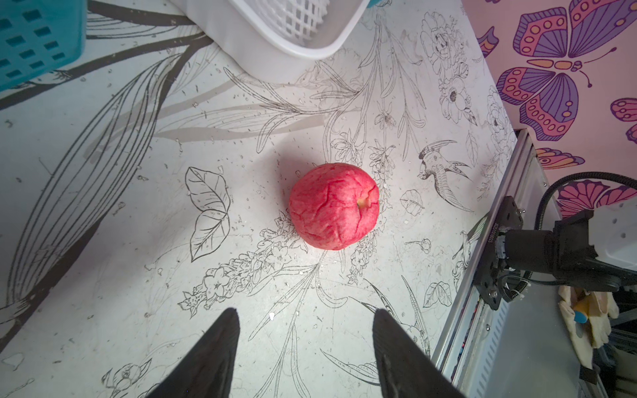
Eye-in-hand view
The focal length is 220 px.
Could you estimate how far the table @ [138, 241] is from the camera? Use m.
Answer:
0.150 m.
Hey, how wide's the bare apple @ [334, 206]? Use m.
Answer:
0.073 m.
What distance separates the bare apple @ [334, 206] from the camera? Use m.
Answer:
0.158 m.
